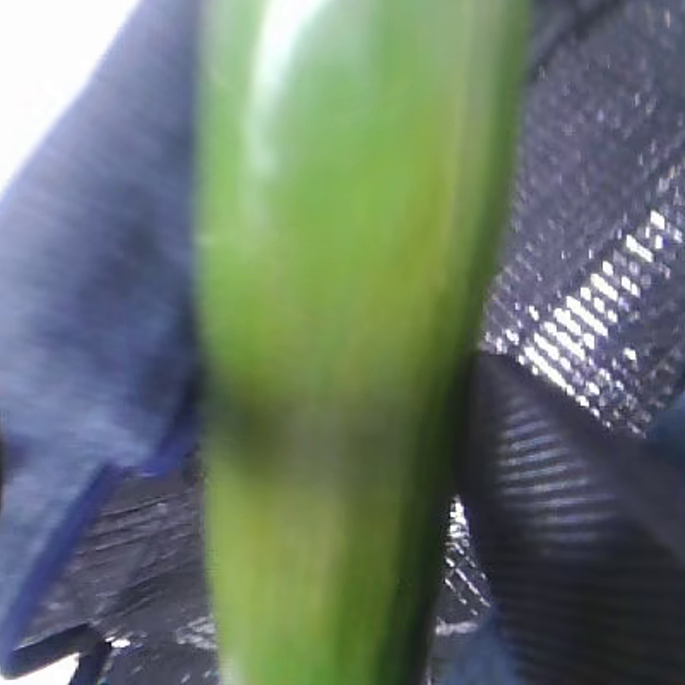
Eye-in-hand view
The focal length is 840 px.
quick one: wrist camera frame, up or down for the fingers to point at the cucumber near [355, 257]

up

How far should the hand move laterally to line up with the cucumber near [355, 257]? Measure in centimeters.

right: 1.6

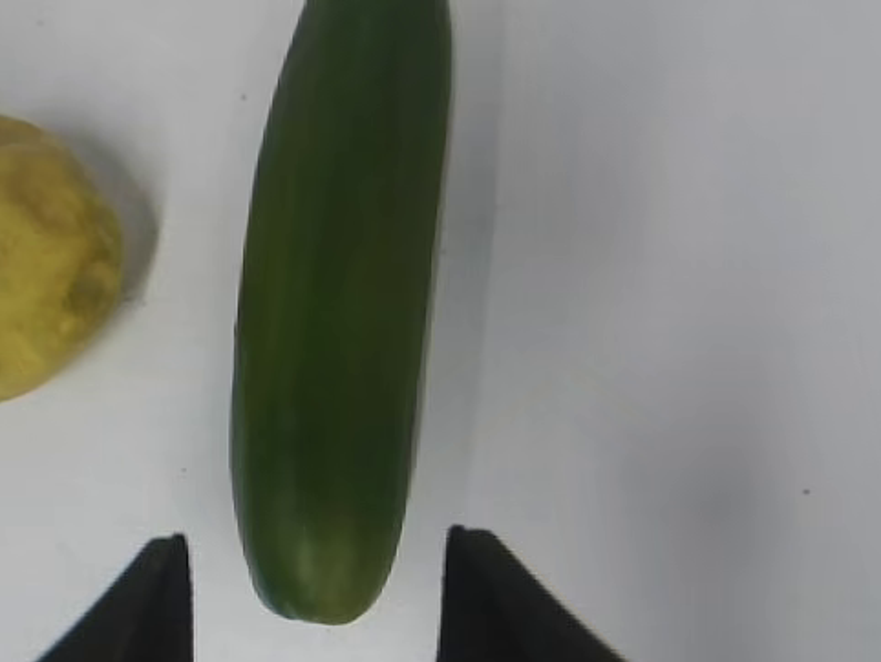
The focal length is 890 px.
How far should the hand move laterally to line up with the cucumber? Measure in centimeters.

right: 0.7

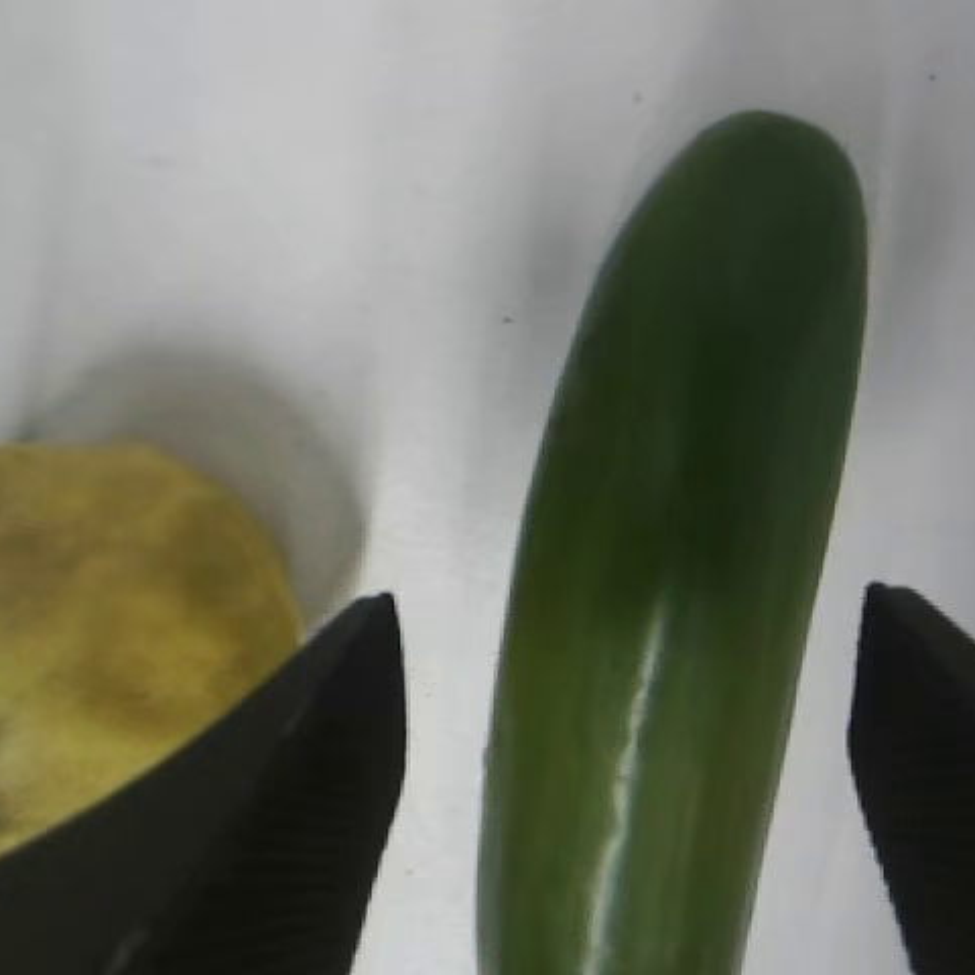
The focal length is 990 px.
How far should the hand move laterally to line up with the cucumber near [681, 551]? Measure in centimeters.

right: 0.8

